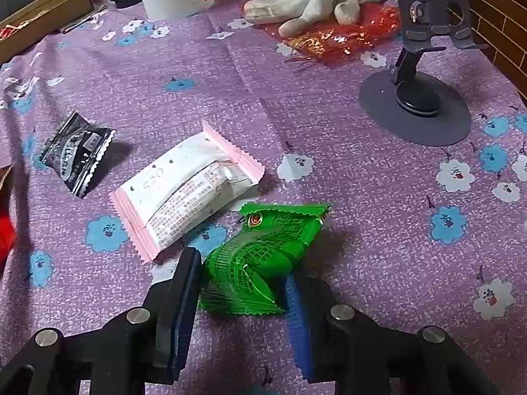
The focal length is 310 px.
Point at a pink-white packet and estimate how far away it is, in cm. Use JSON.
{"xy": [204, 172], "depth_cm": 14.5}
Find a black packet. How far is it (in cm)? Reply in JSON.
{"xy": [77, 148], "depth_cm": 17.2}
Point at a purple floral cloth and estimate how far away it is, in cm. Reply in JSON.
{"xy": [483, 239], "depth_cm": 11.2}
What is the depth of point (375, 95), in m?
0.19
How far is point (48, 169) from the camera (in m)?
0.19
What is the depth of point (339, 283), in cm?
11.6
